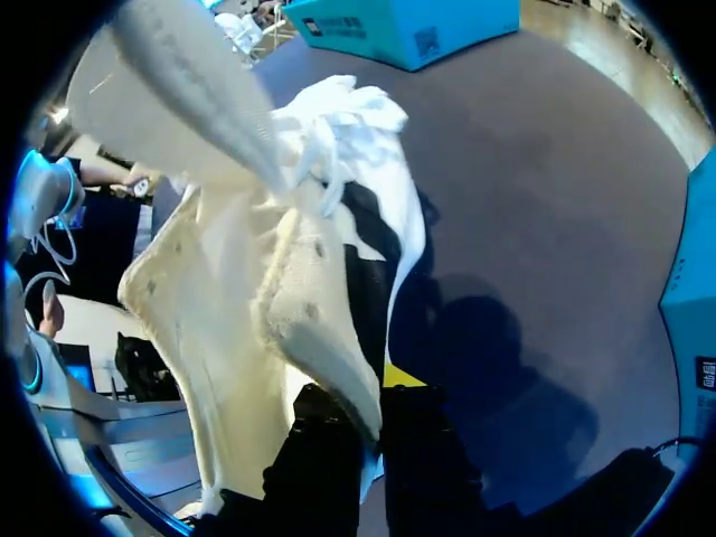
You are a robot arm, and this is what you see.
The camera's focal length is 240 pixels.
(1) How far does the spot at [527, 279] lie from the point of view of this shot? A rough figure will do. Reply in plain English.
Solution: In this image, the depth of the spot at [527, 279] is roughly 6 inches.
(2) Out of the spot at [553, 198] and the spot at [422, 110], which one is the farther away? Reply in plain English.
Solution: Measured from the camera, the farther of the spot at [553, 198] and the spot at [422, 110] is the spot at [422, 110].
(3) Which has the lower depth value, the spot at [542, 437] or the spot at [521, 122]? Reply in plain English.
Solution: Checking the spot at [542, 437] against the spot at [521, 122], the one with less depth is the spot at [542, 437].
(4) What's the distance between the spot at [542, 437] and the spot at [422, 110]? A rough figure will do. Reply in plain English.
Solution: The direct distance between the spot at [542, 437] and the spot at [422, 110] works out to 14 inches.
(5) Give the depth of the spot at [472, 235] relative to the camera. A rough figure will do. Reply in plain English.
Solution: The distance from the camera to the spot at [472, 235] is 7 inches.
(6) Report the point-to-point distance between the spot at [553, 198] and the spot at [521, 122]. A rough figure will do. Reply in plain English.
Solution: Measured in 3D, the distance from the spot at [553, 198] to the spot at [521, 122] is 4 inches.
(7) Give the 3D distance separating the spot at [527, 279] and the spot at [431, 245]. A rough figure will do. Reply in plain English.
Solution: The real-world distance between the spot at [527, 279] and the spot at [431, 245] is approximately 3 inches.
